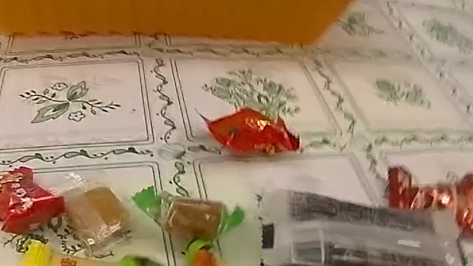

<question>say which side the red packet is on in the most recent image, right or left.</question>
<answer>Left</answer>
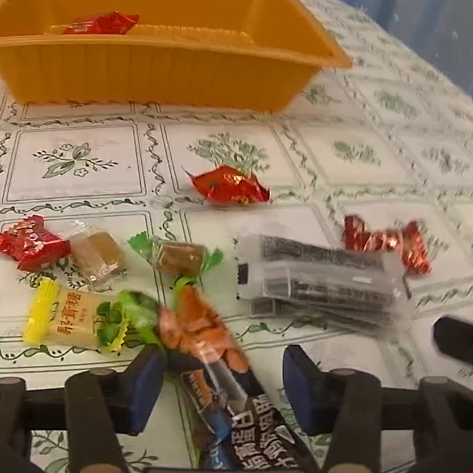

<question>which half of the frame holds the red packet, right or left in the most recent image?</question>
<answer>Left</answer>
